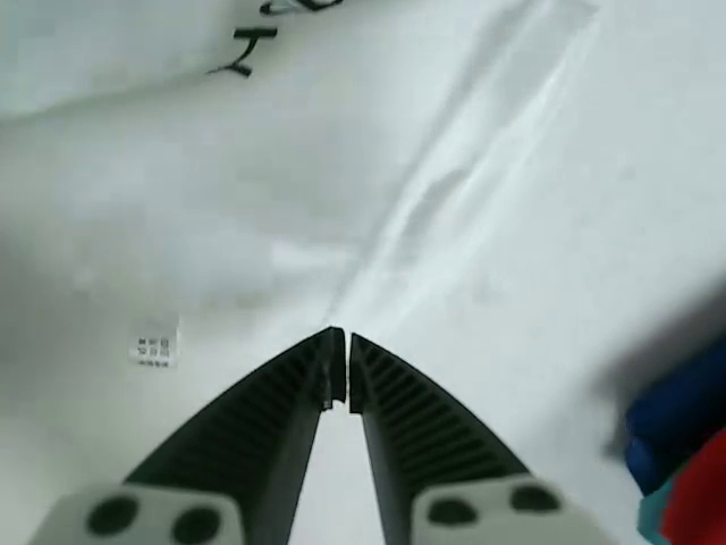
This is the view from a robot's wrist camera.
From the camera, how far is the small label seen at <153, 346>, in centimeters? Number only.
19.1

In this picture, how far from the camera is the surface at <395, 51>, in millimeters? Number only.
170

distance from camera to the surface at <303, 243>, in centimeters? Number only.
18.4

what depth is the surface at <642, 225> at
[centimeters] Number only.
18.7

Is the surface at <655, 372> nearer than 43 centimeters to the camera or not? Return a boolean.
true

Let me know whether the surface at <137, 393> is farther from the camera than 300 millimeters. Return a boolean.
false

